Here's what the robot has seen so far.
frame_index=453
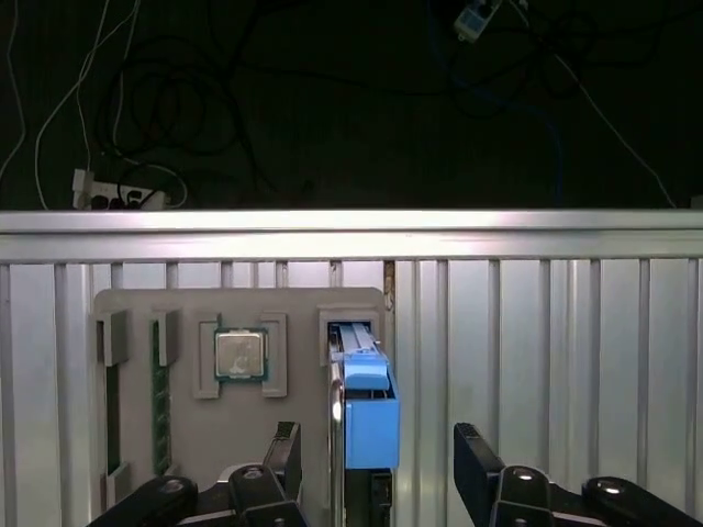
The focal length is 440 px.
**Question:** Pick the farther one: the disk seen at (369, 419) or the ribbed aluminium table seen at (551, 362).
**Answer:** The ribbed aluminium table

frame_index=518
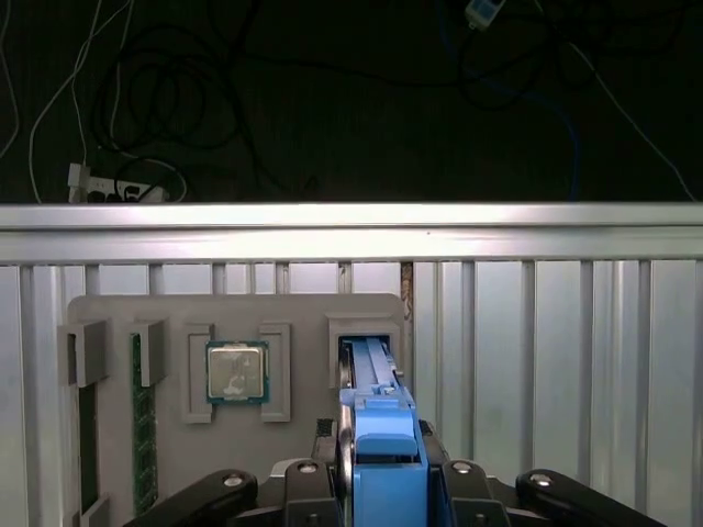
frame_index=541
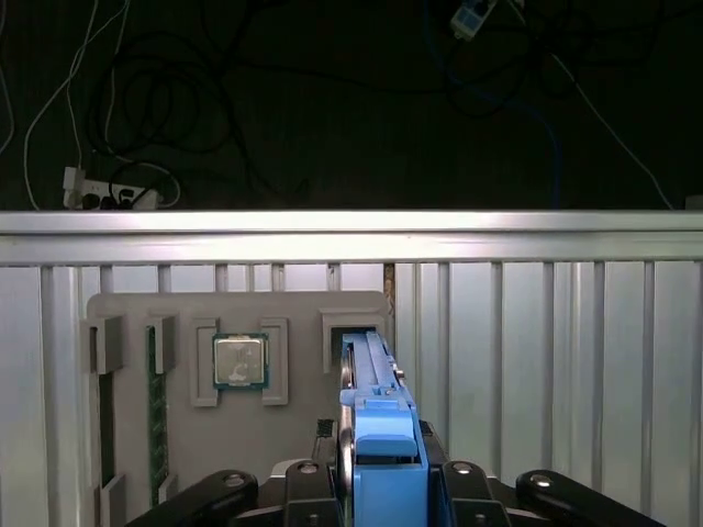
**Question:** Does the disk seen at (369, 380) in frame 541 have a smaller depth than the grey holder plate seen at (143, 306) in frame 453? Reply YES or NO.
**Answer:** YES

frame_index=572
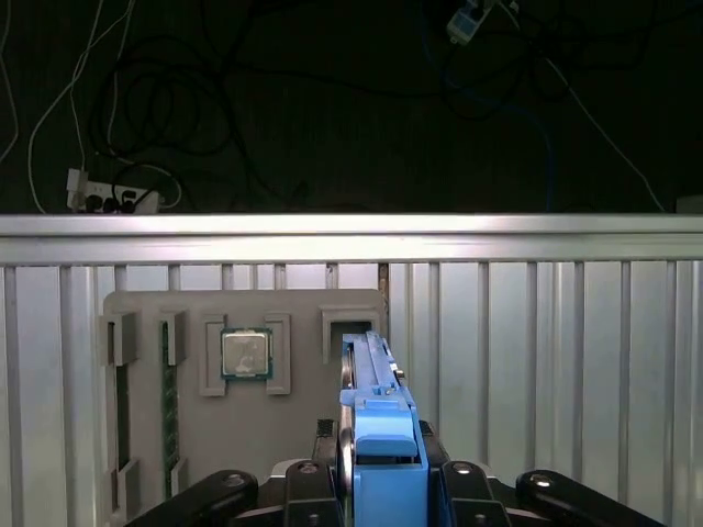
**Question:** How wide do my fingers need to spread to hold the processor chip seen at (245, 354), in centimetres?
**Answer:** About 3.5 cm

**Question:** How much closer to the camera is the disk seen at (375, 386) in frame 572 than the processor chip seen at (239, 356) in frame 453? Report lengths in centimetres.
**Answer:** 14.3 cm

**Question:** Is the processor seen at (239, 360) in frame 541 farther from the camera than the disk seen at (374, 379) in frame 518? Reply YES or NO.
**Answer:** YES

